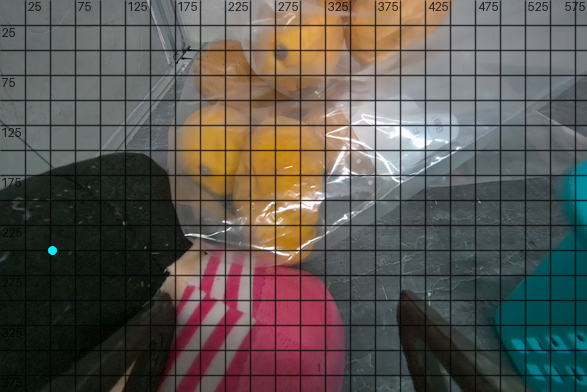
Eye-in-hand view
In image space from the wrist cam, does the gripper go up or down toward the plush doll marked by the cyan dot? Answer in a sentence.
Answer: The answer is up.
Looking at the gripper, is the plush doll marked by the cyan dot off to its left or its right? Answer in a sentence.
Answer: It's left for the plush doll marked by the cyan dot.
